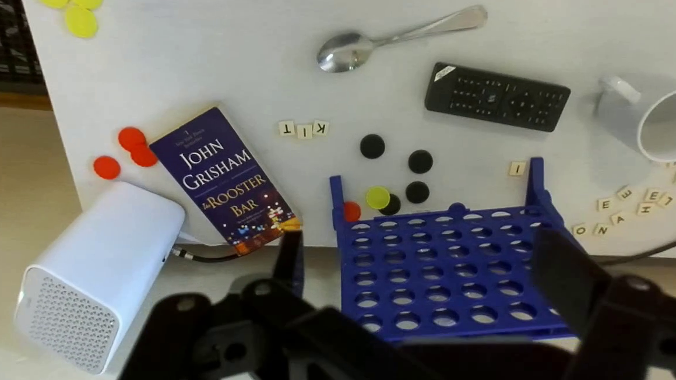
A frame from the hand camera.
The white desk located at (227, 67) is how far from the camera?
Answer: Approximately 501 mm
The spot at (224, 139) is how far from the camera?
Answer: Approximately 515 mm
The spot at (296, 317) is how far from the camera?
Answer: Approximately 98 mm
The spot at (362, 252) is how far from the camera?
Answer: Approximately 485 mm
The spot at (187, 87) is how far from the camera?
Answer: Approximately 513 mm
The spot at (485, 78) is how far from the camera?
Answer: Approximately 479 mm
